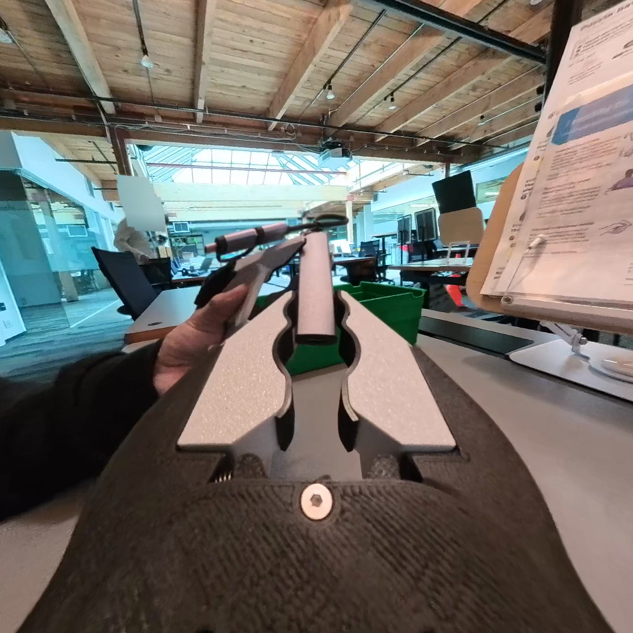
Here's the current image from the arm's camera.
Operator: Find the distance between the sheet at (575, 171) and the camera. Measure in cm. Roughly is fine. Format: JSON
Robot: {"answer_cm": 33}
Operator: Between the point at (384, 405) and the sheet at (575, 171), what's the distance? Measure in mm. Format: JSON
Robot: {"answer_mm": 447}
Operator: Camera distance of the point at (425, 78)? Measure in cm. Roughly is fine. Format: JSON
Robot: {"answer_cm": 430}
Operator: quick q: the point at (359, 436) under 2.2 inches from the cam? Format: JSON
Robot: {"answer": false}
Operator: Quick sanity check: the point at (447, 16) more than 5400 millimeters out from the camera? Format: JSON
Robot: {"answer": false}
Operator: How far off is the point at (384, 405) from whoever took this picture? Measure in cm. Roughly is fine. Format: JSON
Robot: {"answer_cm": 7}
